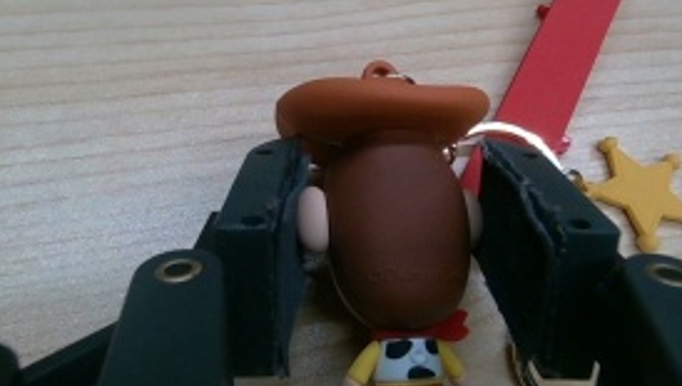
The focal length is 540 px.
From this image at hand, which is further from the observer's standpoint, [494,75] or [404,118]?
[494,75]

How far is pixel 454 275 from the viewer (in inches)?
3.16

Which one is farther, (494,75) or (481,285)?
(494,75)

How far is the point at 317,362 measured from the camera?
0.102m

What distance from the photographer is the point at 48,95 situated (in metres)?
0.120

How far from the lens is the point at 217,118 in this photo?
124mm

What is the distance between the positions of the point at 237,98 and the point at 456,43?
0.205ft

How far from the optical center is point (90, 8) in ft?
0.439

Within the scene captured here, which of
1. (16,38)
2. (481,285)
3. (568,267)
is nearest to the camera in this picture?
(568,267)

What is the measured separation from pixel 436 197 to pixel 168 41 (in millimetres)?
86

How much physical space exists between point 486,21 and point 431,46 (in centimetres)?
2.1

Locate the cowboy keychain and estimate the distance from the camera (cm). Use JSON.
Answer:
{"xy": [397, 227], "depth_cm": 7.9}

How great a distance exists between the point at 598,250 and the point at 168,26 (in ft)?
0.370

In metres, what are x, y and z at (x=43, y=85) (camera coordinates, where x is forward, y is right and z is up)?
(0.121, -0.068, 0.025)

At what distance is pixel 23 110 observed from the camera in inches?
4.63

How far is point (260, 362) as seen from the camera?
7.2 centimetres

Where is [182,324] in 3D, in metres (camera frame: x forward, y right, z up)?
(0.057, -0.016, -0.014)

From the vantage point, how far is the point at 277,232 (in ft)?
0.233
